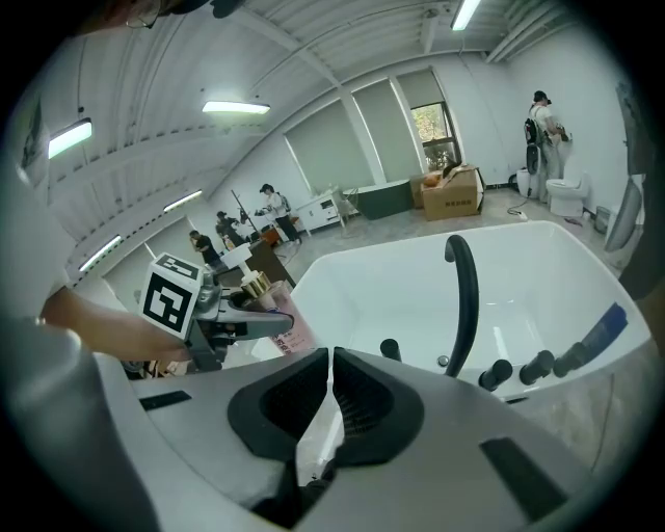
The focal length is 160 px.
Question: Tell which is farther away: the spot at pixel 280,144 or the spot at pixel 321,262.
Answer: The spot at pixel 280,144.

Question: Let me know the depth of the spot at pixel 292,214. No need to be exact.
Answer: 4.1 m.

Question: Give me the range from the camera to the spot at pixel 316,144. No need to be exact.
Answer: 3.1 m.

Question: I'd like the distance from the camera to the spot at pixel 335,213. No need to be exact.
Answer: 3.4 m.

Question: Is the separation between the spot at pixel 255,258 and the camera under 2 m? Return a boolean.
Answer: True

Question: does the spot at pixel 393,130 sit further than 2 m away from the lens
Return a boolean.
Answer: True

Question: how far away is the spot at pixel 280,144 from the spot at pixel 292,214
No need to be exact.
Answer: 1.8 m.

